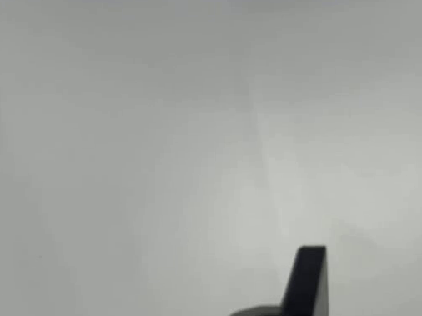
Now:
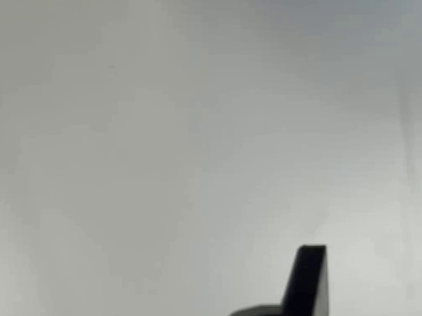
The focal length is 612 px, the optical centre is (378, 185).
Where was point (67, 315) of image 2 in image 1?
out of view
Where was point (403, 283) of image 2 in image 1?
out of view
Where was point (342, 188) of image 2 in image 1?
[171, 213]
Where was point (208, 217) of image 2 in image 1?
out of view
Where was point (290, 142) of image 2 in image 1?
[80, 147]
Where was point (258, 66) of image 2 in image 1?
[3, 24]
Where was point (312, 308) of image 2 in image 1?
on the gripper
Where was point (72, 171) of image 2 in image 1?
out of view
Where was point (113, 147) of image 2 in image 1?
out of view
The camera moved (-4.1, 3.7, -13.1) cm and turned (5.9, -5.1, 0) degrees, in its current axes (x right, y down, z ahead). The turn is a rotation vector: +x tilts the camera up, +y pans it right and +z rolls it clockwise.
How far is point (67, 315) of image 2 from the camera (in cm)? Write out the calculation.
In image 1: out of view, so can't triangulate
Estimated depth ≈ 44.4 cm
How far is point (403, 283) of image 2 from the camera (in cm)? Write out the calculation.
In image 1: out of view, so can't triangulate
Estimated depth ≈ 42.4 cm
